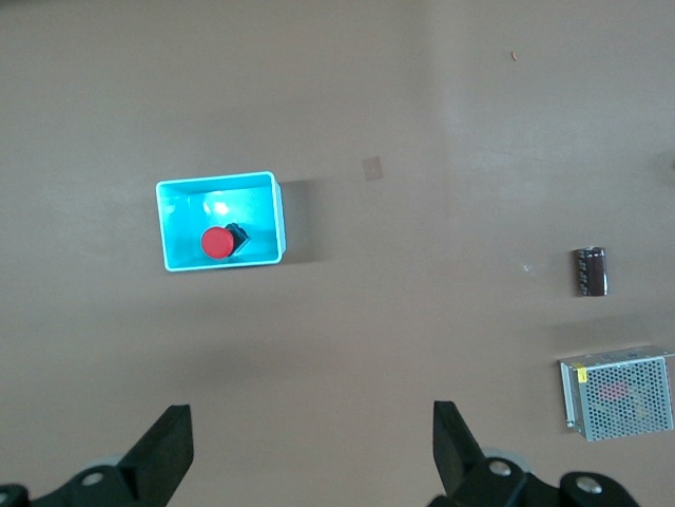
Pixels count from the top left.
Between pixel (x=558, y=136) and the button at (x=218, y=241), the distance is 454 mm.
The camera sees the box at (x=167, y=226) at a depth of 500 mm.
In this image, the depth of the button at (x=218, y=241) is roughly 482 mm.
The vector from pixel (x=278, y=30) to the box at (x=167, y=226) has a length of 295 mm.
